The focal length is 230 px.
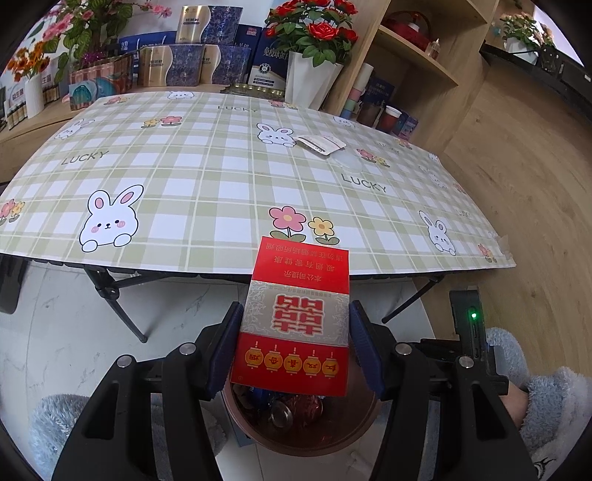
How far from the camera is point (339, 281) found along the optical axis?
0.128m

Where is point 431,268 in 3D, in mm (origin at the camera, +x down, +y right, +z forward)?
(32, 191, 276)

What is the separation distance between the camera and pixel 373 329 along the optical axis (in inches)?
3.59

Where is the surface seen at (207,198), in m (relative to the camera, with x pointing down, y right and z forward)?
(-0.052, -0.095, 0.234)

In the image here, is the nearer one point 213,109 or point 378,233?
point 378,233

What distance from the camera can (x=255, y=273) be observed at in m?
0.124

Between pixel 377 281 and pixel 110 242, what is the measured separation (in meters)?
0.928

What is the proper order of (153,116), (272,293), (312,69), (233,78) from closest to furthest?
(272,293)
(153,116)
(312,69)
(233,78)

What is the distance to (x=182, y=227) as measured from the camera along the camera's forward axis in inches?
7.89

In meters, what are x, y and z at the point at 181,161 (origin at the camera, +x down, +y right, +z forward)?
(-0.112, -0.150, 0.263)

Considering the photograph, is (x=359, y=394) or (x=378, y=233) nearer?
(x=378, y=233)

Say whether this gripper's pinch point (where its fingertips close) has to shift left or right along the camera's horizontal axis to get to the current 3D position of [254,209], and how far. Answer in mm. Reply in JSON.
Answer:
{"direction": "left", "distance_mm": 44}

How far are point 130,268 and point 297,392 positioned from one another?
0.164 meters

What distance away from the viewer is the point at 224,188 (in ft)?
0.830

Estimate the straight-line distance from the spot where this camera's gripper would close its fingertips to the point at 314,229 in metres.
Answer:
0.135

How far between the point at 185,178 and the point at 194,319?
1.626ft

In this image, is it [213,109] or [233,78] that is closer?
[213,109]

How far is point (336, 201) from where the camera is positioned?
30.1 cm

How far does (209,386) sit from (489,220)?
3.017 feet

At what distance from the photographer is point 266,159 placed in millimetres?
319

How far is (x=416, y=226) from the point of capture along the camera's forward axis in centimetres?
33.3

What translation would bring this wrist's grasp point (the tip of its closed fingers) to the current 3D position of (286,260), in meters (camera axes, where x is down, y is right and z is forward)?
(-0.027, -0.005, 0.000)

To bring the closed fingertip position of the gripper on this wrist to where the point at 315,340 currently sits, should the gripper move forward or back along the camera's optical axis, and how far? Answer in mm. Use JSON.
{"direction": "back", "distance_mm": 25}

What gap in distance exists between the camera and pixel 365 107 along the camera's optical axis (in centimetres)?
71.0

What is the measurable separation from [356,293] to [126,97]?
1.012m

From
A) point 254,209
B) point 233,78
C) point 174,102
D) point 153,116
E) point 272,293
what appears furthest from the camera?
point 233,78

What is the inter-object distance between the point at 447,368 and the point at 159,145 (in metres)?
0.389
